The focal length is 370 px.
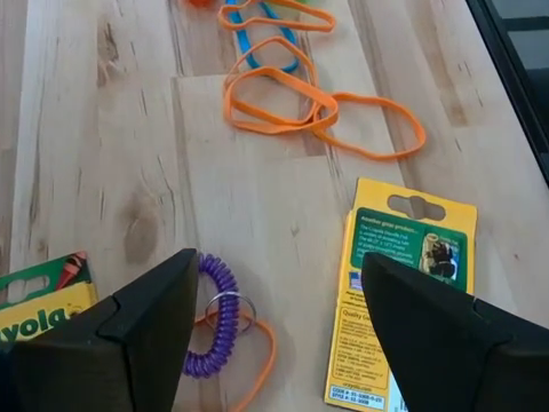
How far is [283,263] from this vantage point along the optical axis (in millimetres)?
198

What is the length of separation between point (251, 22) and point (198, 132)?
0.292 feet

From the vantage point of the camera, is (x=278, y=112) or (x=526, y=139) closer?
(x=278, y=112)

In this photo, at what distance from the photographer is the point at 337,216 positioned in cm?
21.3

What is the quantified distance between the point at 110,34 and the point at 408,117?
199 mm

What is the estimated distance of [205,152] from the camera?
214 mm

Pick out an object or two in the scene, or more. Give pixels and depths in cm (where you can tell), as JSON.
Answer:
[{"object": "thin orange rubber band", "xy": [257, 366]}, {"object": "flat yellow-and-green crayon box", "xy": [363, 347], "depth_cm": 18.0}]

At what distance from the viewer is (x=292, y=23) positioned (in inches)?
9.82

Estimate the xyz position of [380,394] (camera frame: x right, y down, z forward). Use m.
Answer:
(0.048, 0.087, 0.173)

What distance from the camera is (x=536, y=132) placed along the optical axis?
0.841ft

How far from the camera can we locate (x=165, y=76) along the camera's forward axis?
228 mm

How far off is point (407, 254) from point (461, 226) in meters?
0.037

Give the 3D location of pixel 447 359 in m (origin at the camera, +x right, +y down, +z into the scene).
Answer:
(0.032, 0.029, 0.071)

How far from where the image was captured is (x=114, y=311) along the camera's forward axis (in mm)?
67

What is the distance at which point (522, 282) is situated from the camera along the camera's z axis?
0.710 ft

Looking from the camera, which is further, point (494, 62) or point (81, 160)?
point (494, 62)

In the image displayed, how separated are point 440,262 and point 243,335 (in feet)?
0.363
